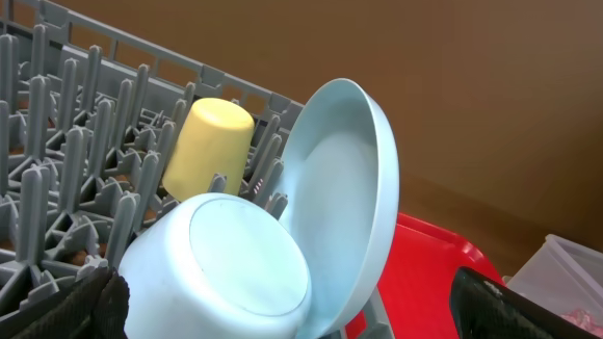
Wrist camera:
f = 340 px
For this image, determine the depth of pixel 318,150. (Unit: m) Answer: Approximately 0.300 m.
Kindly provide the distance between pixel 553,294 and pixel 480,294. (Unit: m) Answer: 0.456 m
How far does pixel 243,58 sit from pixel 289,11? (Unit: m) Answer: Looks like 0.105 m.
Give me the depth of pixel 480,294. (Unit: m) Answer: Its depth is about 0.082 m.
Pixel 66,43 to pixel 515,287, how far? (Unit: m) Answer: Close to 0.678 m.
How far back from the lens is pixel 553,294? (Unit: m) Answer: Maybe 0.427 m.
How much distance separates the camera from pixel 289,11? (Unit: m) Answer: Around 0.526 m.
